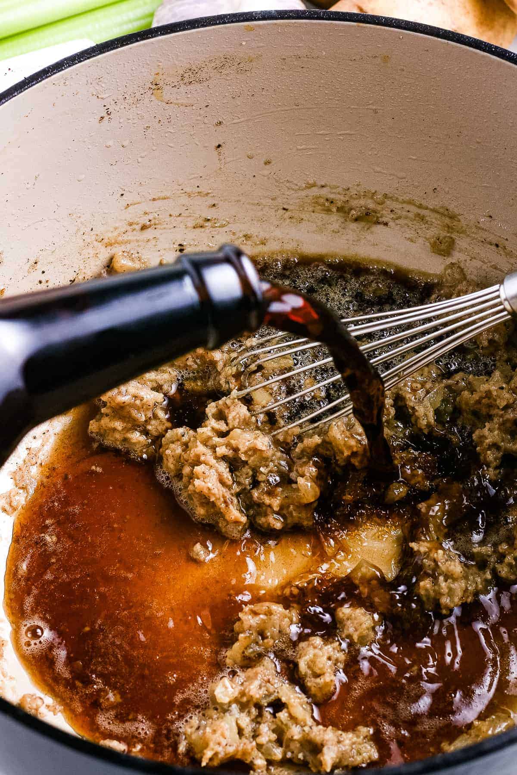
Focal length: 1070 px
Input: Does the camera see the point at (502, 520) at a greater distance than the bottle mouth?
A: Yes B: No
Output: A
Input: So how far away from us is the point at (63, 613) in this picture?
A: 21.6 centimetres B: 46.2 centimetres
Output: B
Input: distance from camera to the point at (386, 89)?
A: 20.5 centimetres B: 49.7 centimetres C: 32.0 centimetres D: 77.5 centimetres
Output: B
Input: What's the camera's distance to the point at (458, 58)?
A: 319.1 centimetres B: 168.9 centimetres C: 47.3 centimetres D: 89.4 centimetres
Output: C
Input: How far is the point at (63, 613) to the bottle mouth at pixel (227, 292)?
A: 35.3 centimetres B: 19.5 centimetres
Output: B
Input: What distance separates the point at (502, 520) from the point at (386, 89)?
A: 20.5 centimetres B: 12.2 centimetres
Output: A
